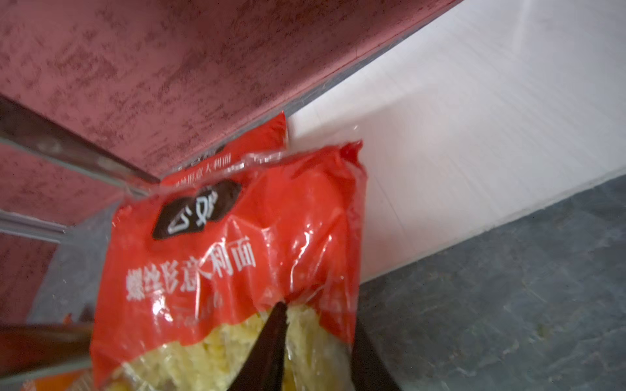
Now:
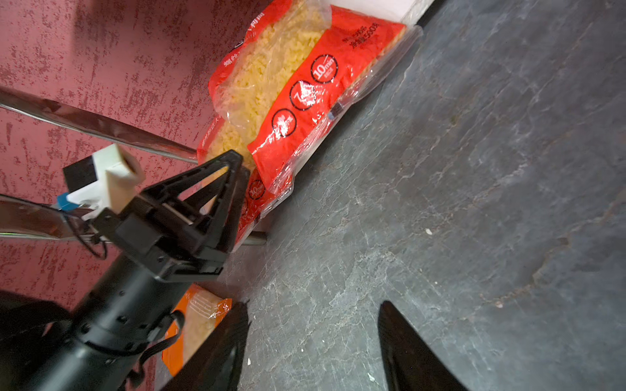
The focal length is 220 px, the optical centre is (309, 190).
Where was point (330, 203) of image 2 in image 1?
hidden
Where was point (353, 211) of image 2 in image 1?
hidden
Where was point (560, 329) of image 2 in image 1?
out of view
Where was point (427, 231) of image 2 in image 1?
out of view
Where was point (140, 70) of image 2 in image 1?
[102, 29]
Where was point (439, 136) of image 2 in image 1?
[517, 340]
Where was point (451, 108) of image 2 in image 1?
[537, 310]
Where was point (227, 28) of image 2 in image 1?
[249, 35]
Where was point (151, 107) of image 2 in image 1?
[102, 80]
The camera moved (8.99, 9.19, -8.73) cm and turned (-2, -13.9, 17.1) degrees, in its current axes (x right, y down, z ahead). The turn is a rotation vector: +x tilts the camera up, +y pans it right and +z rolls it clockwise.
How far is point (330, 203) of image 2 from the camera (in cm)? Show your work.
Match in image 1: hidden, so can't triangulate
Depth by eye: about 28.8 cm
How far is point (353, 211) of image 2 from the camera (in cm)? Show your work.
Match in image 1: hidden, so can't triangulate
Depth by eye: about 25.9 cm
